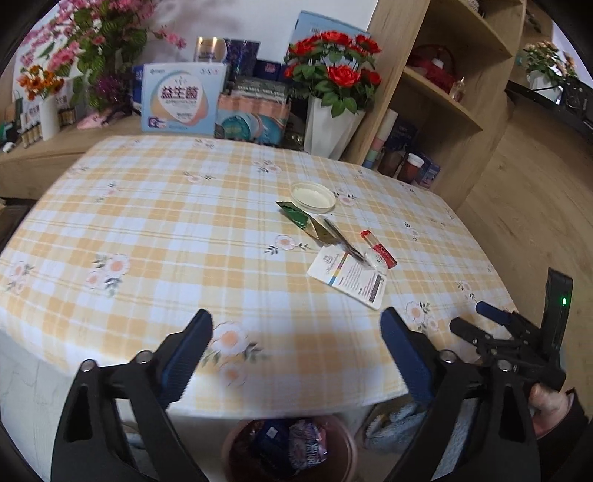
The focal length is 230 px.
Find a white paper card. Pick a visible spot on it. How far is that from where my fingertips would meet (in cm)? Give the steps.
Where the fingertips would meet: at (294, 305), depth ≈ 13.1 cm
White paper card: at (334, 266), depth ≈ 30.6 cm
Forward = object depth - fingertip depth = 30.6 - 13.1 = 17.5 cm
Right of the fingertips ≈ 5.4 cm
Down from the fingertips ≈ -0.7 cm
Straight-line distance = √(forward² + right² + down²) = √(17.5² + 5.4² + (-0.7)²) = 18.3 cm
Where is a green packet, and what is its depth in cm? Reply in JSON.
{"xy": [295, 215], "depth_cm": 35.5}
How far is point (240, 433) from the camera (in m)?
0.31
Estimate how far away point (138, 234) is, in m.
0.26
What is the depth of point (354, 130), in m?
0.61
